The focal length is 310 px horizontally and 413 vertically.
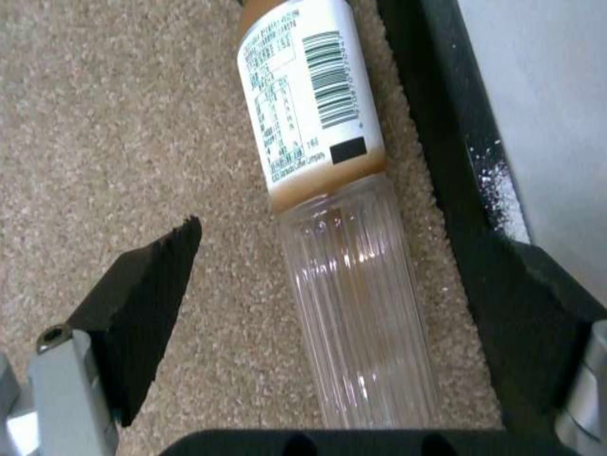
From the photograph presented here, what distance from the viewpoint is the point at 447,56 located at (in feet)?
0.356

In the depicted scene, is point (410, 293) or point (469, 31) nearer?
point (469, 31)

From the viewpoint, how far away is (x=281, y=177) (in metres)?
0.121

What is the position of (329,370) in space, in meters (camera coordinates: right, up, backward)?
(0.011, -0.045, -0.131)

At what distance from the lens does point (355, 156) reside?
0.381ft

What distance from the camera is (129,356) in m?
0.083

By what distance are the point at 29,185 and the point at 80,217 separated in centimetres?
3.4

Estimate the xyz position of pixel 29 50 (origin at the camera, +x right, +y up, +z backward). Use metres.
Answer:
(-0.158, 0.077, -0.179)

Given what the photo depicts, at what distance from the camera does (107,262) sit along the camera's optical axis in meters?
0.181

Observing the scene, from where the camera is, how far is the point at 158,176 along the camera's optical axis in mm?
176

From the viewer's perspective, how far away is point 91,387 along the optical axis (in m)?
0.069

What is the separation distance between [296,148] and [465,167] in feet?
0.204

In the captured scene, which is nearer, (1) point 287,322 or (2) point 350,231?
(2) point 350,231

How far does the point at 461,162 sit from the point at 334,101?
0.050 m

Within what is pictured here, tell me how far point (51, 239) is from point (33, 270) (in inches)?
0.74

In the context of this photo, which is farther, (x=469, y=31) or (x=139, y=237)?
(x=139, y=237)

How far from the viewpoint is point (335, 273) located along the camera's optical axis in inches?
4.91

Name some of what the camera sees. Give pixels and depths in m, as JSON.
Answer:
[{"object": "bottle", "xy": [335, 208], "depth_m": 0.119}]
